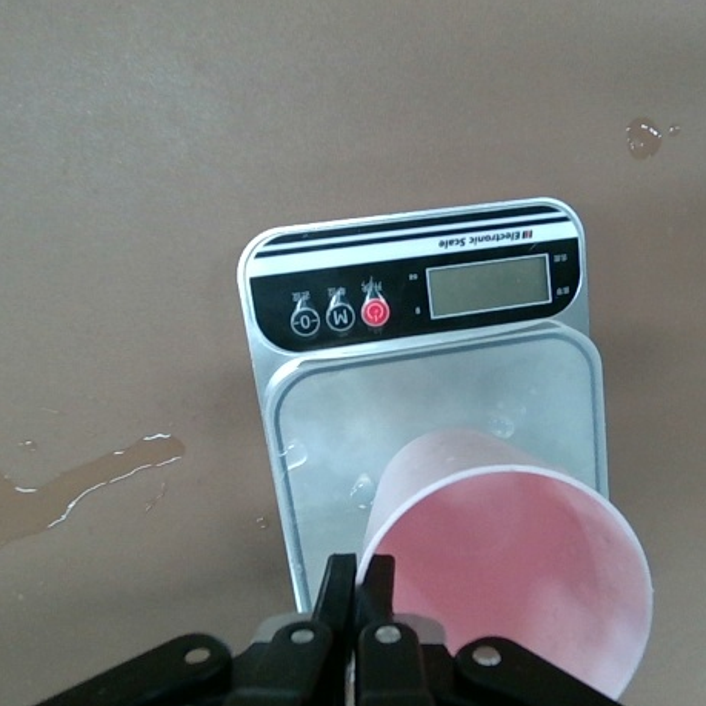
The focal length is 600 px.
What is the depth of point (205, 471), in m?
0.271
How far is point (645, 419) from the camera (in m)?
0.303
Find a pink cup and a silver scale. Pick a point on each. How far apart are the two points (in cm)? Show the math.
Pink cup: at (509, 551), depth ~ 22.3 cm
Silver scale: at (397, 328), depth ~ 25.2 cm
Gap in the image plane ~ 9.5 cm
Depth gap = 25.2 - 22.3 = 2.9 cm
Total distance = sqrt(gap in the image plane**2 + depth gap**2) = sqrt(9.5**2 + 2.9**2) = 9.9 cm
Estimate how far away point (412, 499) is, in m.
0.156
